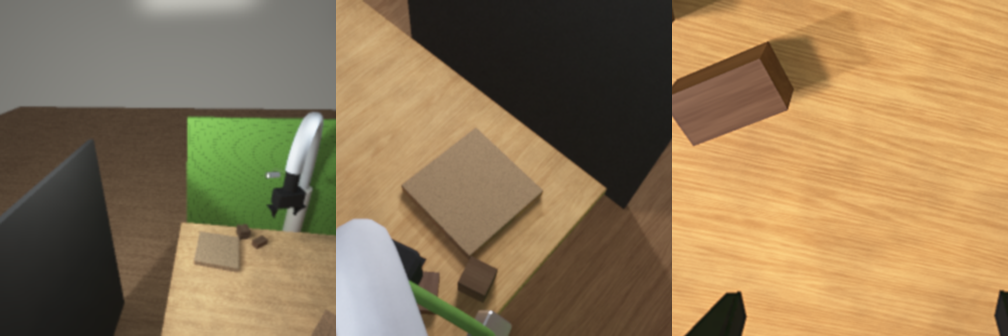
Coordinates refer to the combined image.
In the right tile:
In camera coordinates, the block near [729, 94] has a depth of 23.3 centimetres.
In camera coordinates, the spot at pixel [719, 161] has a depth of 28.6 centimetres.
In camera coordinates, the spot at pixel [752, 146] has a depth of 28.0 centimetres.
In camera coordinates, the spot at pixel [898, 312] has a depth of 35.7 centimetres.
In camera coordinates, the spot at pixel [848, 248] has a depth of 32.2 centimetres.
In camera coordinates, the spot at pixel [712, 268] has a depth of 33.7 centimetres.
